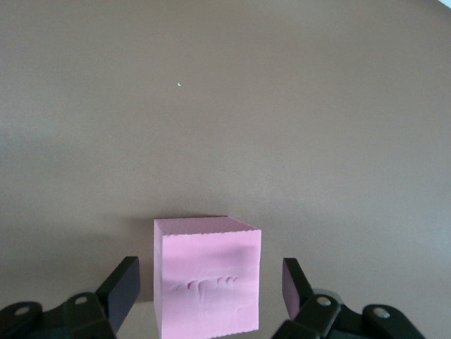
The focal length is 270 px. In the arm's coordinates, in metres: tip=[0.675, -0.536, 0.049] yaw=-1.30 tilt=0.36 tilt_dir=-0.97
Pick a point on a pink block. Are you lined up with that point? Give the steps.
Pink block: pixel (207, 275)
Spot straight below the gripper: (210, 276)
Error right in the picture ≈ -0.004 m
Error up in the picture ≈ 0.002 m
Picture right, in the arm's axes = (cos(yaw), sin(yaw)) = (cos(-1.30), sin(-1.30)) = (0.267, -0.964)
Picture up, in the arm's axes = (-sin(yaw), cos(yaw)) = (0.964, 0.267)
Move = error right · picture right + error up · picture up = -0.004 · (0.267, -0.964) + 0.002 · (0.964, 0.267) = (0.001, 0.004) m
Target = tip + move = (0.675, -0.536) + (0.001, 0.004) = (0.676, -0.532) m
Length of the move = √(0.001² + 0.004²) = 0.004 m
Lined up (within 0.02 m)? 0.004 < 0.02, so yes
